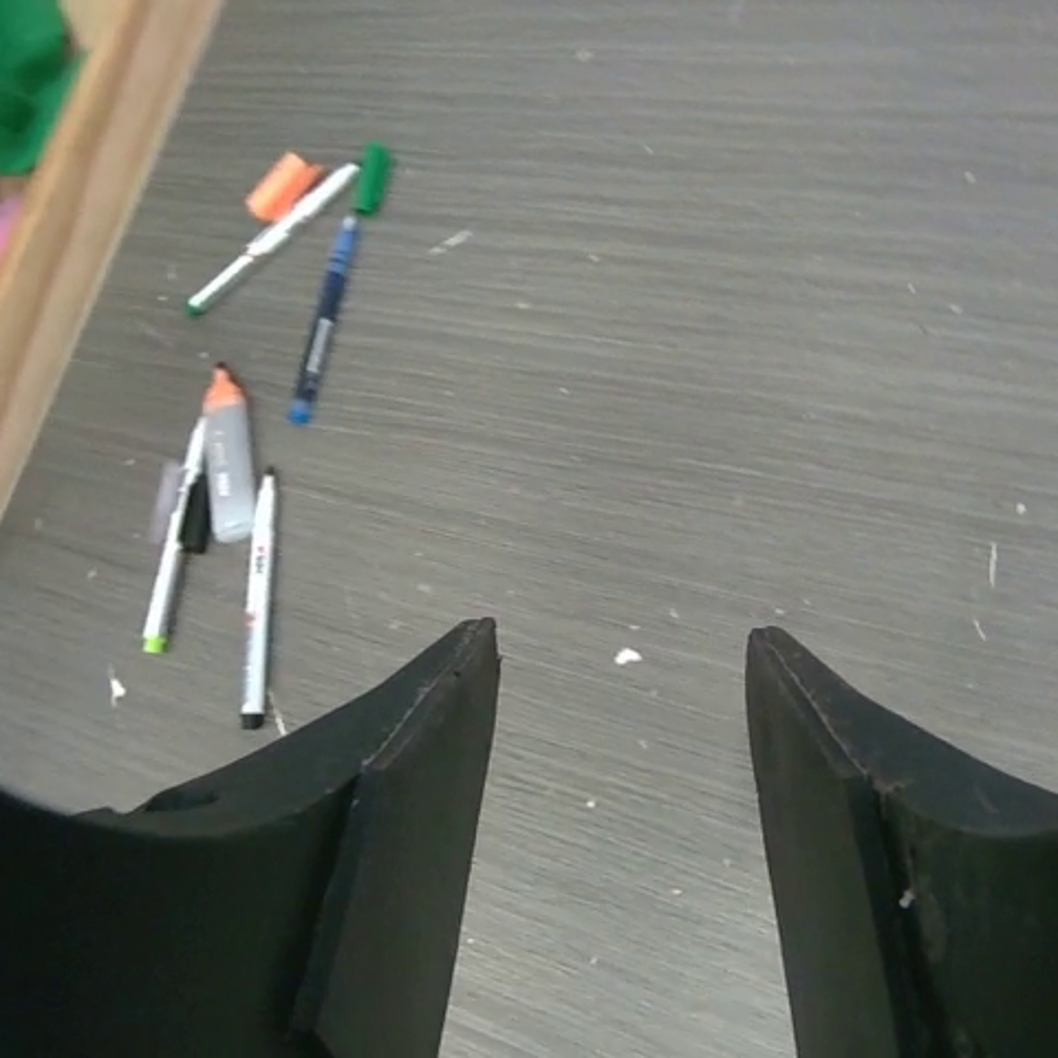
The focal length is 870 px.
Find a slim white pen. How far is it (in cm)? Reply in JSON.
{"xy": [166, 583], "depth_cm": 44.5}
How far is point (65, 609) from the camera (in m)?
0.472
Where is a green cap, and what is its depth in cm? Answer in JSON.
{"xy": [375, 164], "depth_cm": 47.1}
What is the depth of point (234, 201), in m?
0.508
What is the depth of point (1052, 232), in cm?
36.2
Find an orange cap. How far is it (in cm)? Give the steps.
Position in the image: (294, 175)
Opposite edges: (256, 216), (305, 162)
Span in the image = sqrt((305 - 256)**2 + (216 - 162)**2) = 73 px
True span ~ 4.0 cm
Depth = focal length * true span / span in the image = 870 * 4.0 / 73 = 47.7 cm
